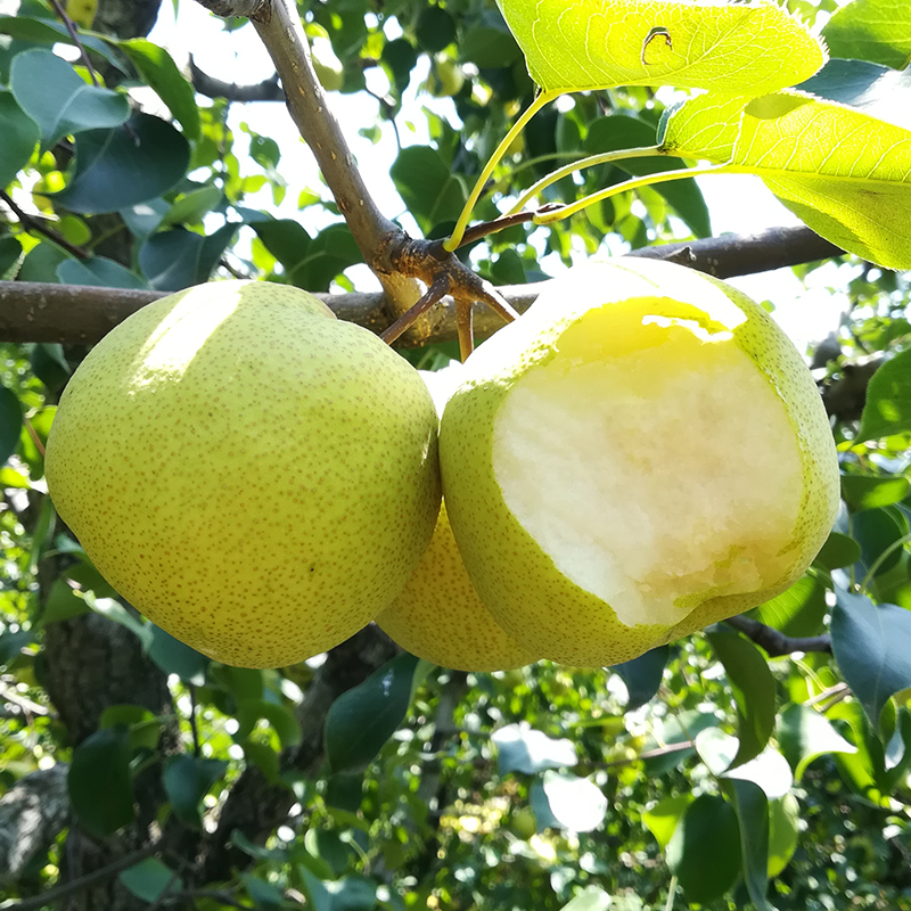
1. Check: the leaf stem at (x=632, y=187) nearer than 14 centimeters to camera? (Y/N)
N.
2. what depth is the fruit cluster at (x=525, y=459) at
22.9 centimeters.
3. Say how far the fruit cluster at (x=525, y=459) is from the pear at (x=634, y=461).
2.5 centimeters.
4. What's the range from the camera to the pear at (x=634, y=461)?
23.7 centimeters.
5. What is the depth value of pixel (x=793, y=528)?
22.8 centimeters.
6. Tell me the distance from the camera to pixel (x=797, y=145).
22.1 centimeters.
